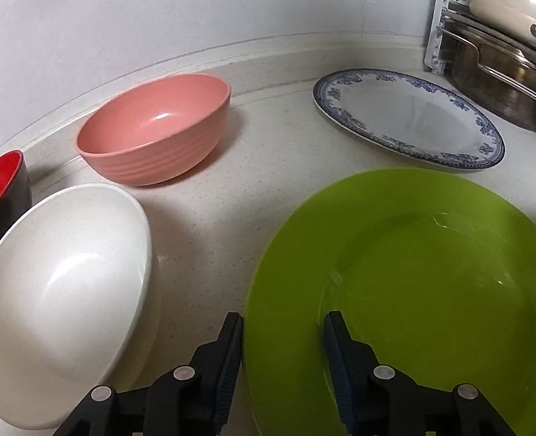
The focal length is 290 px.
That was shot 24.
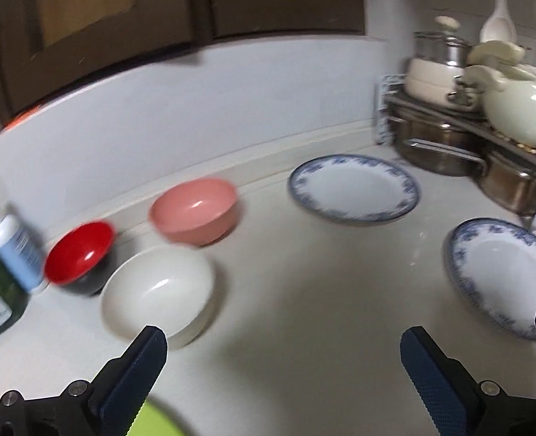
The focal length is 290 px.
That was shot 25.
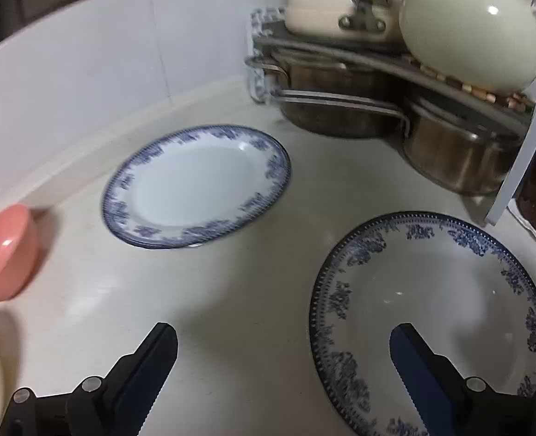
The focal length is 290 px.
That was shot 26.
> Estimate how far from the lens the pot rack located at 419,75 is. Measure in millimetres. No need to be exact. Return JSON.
{"value_mm": 210}
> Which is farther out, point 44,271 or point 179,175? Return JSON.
{"value": "point 179,175"}
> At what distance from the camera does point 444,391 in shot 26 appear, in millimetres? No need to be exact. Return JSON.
{"value_mm": 58}
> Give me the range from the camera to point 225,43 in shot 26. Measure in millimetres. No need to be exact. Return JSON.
{"value_mm": 363}
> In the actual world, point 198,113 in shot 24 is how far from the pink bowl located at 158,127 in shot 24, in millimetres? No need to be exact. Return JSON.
{"value_mm": 39}
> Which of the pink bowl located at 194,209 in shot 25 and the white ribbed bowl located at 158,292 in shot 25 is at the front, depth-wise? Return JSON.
{"value": "white ribbed bowl"}
